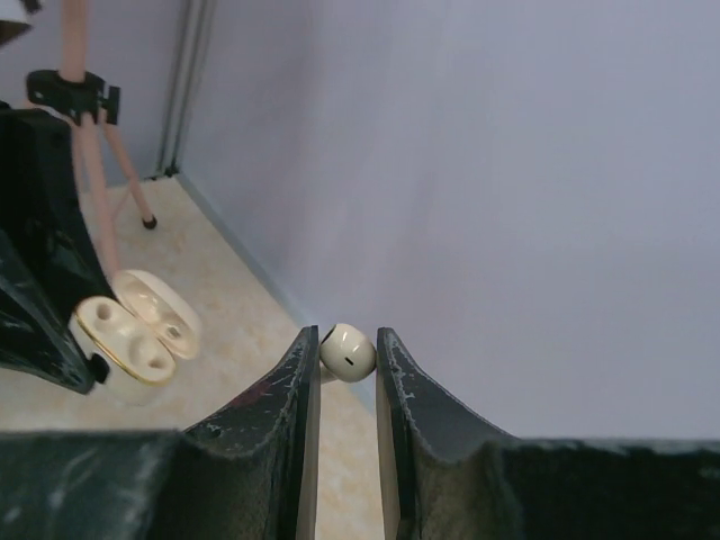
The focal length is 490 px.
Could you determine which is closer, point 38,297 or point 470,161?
point 38,297

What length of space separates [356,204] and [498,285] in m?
0.211

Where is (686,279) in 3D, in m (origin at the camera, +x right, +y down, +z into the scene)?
(0.277, 0.008, 0.406)

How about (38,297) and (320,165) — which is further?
(320,165)

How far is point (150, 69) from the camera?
72.6 cm

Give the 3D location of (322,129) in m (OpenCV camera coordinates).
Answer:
(-0.048, -0.180, 0.627)

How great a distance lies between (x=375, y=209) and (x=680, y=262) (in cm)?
33.1

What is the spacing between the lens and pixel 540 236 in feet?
1.571

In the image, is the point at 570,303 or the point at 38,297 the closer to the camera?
the point at 38,297

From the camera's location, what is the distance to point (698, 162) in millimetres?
379

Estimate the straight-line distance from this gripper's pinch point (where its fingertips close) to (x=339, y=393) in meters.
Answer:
0.544

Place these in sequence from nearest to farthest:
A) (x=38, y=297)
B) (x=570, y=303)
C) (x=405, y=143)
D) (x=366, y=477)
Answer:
(x=38, y=297) < (x=570, y=303) < (x=405, y=143) < (x=366, y=477)

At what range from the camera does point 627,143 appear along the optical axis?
1.338ft

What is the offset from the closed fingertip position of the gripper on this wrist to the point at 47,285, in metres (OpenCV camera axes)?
(-0.154, -0.014, 0.095)

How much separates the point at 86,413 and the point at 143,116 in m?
0.472

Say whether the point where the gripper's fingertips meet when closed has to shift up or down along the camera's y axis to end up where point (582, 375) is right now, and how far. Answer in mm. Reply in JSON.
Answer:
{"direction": "down", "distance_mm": 86}

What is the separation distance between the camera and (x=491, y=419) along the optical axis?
58.5 centimetres

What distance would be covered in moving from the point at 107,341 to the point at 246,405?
154 millimetres

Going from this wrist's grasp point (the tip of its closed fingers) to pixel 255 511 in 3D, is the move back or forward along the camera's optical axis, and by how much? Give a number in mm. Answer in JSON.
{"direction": "back", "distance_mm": 95}

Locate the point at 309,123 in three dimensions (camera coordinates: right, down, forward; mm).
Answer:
(-65, -192, 637)

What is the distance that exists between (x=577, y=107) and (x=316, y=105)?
322 millimetres

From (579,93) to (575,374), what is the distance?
0.274m

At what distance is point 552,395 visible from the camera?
0.521m

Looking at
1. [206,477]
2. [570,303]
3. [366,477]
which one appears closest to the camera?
[206,477]

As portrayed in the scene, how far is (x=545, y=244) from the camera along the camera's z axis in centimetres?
47.9

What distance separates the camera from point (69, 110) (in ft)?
1.341

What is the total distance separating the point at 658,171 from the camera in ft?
1.305
